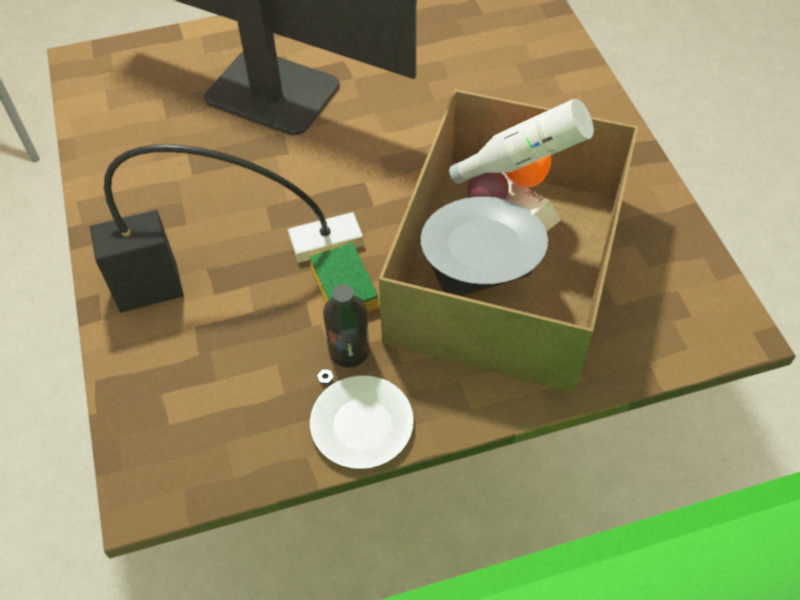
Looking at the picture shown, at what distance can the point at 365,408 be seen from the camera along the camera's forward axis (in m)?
1.315

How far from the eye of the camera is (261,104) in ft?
5.491

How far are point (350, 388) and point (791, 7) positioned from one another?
256.7 cm

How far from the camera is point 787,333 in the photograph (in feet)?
7.723

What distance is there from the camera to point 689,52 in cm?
298.7

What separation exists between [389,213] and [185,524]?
24.25 inches

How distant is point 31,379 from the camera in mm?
2297

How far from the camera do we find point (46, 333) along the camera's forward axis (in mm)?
2376

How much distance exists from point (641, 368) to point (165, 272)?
0.741 m

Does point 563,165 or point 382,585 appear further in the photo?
point 382,585

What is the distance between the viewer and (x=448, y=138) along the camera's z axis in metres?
1.497

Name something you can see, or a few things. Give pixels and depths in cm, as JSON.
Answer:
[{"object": "ball", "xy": [488, 185], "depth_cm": 139.2}, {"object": "monitor", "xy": [314, 25], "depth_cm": 151.3}]

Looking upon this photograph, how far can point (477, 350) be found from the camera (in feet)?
4.318

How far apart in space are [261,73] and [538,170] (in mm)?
567

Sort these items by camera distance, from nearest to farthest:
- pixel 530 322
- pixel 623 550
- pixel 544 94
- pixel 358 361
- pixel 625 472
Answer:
pixel 623 550
pixel 530 322
pixel 358 361
pixel 544 94
pixel 625 472

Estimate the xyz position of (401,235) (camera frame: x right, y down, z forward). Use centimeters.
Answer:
(0.2, -9.4, 130.6)

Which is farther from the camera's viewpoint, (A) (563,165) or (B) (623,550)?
(A) (563,165)

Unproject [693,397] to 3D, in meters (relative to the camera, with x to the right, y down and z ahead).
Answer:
(0.738, 0.245, 2.249)
